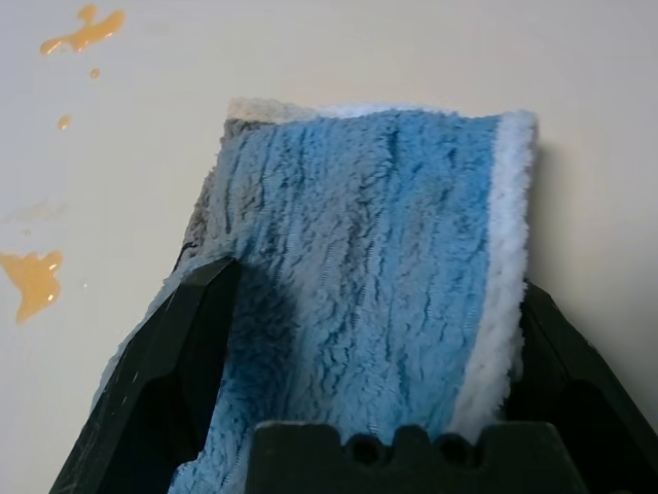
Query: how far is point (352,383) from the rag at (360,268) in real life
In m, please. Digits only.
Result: 0.03
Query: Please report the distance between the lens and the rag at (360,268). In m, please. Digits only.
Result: 0.11
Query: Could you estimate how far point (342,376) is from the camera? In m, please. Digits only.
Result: 0.10
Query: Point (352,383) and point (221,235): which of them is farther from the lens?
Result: point (221,235)
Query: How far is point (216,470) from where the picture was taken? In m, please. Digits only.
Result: 0.11
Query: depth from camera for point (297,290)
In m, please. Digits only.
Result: 0.11
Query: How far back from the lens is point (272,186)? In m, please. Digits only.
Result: 0.12
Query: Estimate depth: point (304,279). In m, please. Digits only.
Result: 0.11
